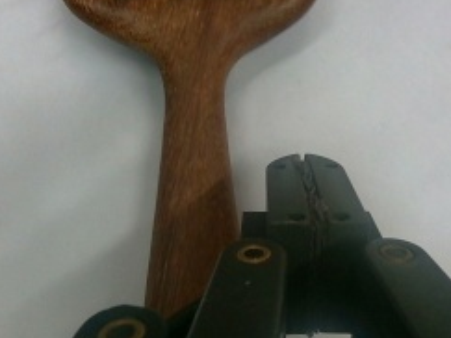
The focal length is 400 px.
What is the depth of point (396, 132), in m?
0.13
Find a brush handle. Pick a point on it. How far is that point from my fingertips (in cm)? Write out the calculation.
Where the fingertips would meet: at (300, 199), depth ≈ 11.2 cm
Brush handle: at (195, 223), depth ≈ 10.7 cm
Forward = object depth - fingertip depth = 10.7 - 11.2 = -0.5 cm
Right of the fingertips ≈ -2.8 cm
Down from the fingertips ≈ 0.6 cm
Straight-line distance = √(forward² + right² + down²) = √((-0.5)² + (-2.8)² + 0.6²) = 2.9 cm
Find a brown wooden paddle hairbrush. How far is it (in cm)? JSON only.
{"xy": [190, 6], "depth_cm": 11.6}
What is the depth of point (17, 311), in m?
0.12
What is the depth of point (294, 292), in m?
0.08
